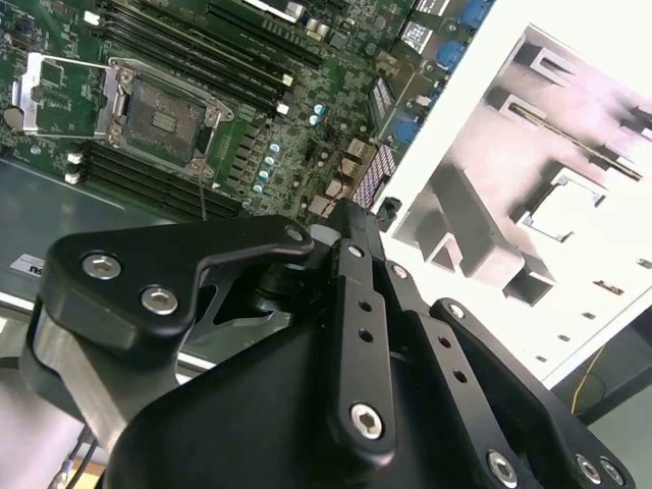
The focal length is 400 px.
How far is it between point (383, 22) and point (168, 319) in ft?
0.94

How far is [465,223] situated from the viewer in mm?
295

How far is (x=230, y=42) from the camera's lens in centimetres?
30.1

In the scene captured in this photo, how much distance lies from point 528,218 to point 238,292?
0.34 meters

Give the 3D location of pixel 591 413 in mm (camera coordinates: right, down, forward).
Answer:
(1200, 768, 1792)

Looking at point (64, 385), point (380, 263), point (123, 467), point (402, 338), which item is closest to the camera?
point (123, 467)

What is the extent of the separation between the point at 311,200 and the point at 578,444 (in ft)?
0.94

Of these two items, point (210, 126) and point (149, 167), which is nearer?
point (210, 126)

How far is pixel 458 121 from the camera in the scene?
7.02 inches

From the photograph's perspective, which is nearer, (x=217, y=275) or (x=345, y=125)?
(x=217, y=275)

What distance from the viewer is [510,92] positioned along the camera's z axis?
325 millimetres

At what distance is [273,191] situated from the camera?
0.36 metres

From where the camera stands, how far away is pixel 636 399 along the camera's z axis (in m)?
1.69

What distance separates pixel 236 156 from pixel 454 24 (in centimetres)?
20.7

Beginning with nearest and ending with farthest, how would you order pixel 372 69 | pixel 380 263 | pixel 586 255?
1. pixel 380 263
2. pixel 372 69
3. pixel 586 255

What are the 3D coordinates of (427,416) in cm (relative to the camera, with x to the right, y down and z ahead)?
(2.0, 3.4, 7.9)

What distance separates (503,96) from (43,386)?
1.106 ft

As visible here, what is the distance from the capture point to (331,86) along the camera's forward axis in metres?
0.32

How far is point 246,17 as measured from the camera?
29.2 centimetres

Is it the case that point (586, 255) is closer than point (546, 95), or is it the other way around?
point (546, 95)

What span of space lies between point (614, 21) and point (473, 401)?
1.158 ft

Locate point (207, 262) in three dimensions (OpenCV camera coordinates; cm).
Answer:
(-2.5, 0.4, 8.6)

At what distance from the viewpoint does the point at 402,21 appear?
11.42 inches
